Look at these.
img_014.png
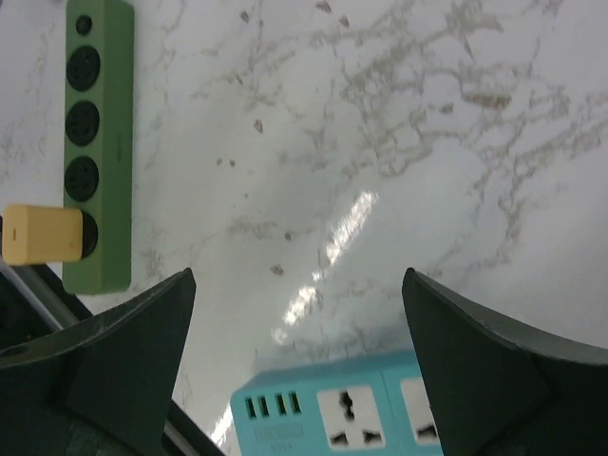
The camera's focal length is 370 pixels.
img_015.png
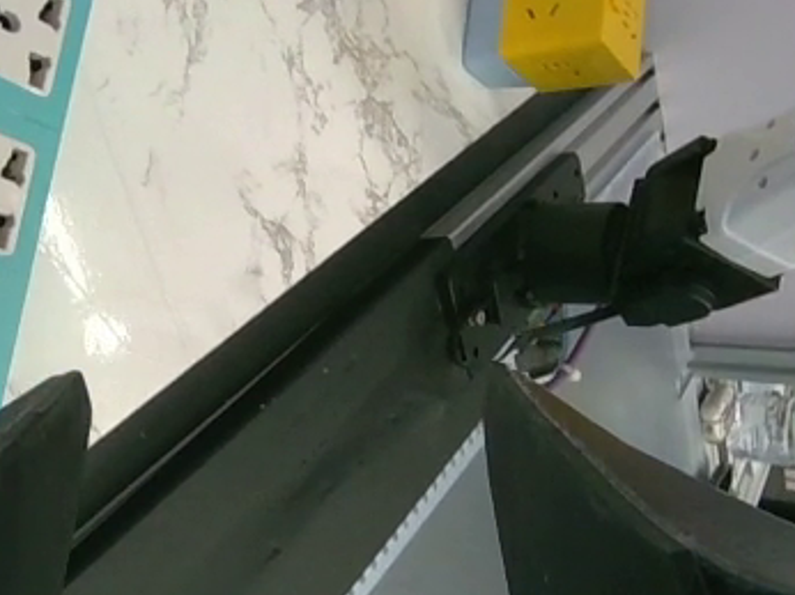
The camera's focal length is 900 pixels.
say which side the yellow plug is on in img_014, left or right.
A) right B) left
B)
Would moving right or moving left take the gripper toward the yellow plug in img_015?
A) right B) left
A)
